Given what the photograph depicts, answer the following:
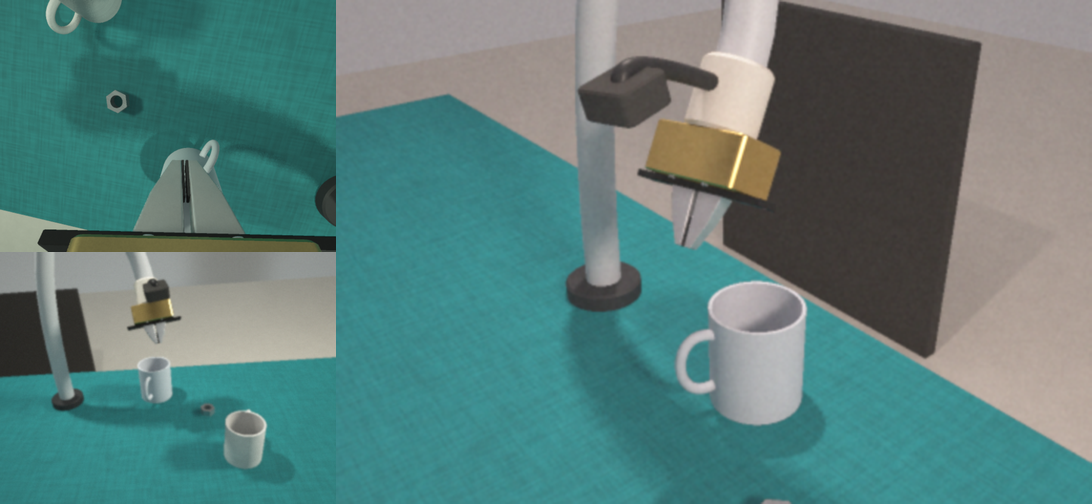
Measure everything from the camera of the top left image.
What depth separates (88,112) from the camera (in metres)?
0.340

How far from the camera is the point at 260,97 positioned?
309 millimetres

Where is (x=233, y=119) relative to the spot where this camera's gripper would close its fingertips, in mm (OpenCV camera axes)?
(96, -34, 196)

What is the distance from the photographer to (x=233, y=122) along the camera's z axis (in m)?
0.320

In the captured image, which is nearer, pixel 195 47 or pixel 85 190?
pixel 195 47

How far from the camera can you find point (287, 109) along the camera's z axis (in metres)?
0.308

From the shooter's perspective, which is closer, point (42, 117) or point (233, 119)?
point (233, 119)

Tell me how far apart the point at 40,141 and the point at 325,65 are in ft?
1.599

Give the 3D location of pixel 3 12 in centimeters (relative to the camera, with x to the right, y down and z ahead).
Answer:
(-27.0, -18.5, 32.1)

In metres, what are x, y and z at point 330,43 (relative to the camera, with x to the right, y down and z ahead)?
(0.235, -0.119, 0.285)

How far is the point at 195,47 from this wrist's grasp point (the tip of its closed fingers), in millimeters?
234

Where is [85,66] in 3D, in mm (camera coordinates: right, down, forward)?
(-137, -99, 325)

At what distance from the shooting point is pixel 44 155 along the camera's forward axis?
14.33 inches

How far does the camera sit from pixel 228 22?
29.2 centimetres

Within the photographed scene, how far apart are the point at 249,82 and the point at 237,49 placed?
0.177 feet

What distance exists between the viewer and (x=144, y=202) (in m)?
0.364

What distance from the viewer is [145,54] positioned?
0.312 meters

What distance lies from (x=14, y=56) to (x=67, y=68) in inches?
3.70

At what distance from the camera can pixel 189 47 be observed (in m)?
0.304

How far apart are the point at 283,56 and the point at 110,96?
10.66 inches

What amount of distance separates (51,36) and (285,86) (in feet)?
1.249

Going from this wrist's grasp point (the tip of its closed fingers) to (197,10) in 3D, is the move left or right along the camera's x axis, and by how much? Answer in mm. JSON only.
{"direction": "right", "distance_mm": 33}

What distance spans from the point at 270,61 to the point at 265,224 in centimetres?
27.9

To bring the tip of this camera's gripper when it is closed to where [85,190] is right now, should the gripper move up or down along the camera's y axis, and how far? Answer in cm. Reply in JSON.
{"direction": "down", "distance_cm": 9.9}
